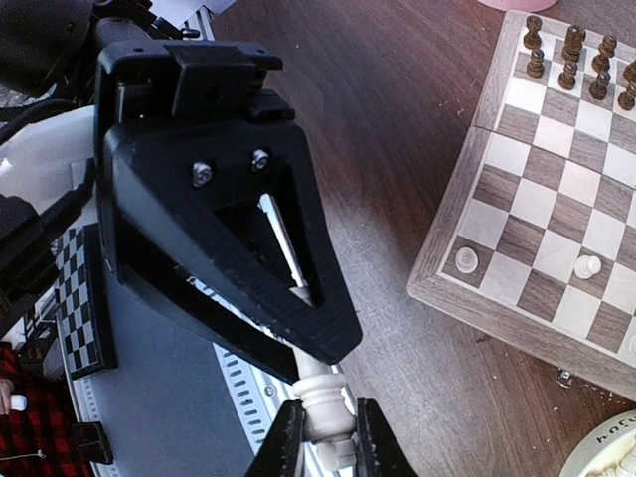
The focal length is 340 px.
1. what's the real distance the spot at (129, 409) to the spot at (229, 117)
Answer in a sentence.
The Euclidean distance from the spot at (129, 409) to the spot at (229, 117) measures 48 cm.
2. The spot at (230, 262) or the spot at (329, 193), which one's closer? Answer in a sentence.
In the depth comparison of the spot at (329, 193) and the spot at (230, 262), the closer one is the spot at (230, 262).
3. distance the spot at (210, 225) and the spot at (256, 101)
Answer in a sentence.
The segment joining the spot at (210, 225) and the spot at (256, 101) has a length of 5 cm.
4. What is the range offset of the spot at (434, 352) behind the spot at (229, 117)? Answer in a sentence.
The range offset of the spot at (434, 352) beyond the spot at (229, 117) is 15 cm.
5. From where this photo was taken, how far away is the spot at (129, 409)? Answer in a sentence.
The distance between the lens and the spot at (129, 409) is 39 cm.
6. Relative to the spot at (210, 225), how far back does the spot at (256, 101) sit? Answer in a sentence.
The camera's distance to the spot at (256, 101) is greater than its distance to the spot at (210, 225) by 3 cm.
